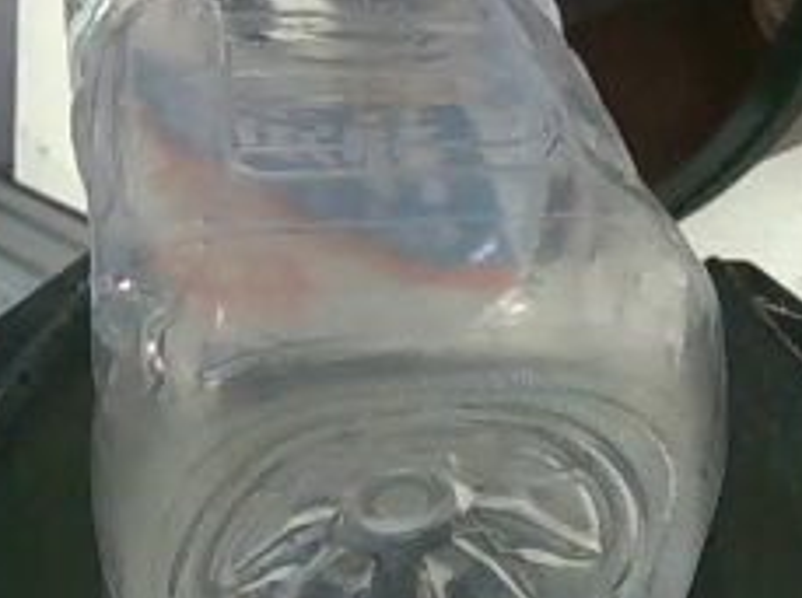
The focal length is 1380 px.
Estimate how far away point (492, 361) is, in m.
0.116
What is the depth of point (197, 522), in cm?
11.6
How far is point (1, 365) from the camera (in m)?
0.105
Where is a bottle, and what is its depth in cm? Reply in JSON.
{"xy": [411, 428], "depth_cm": 11.7}
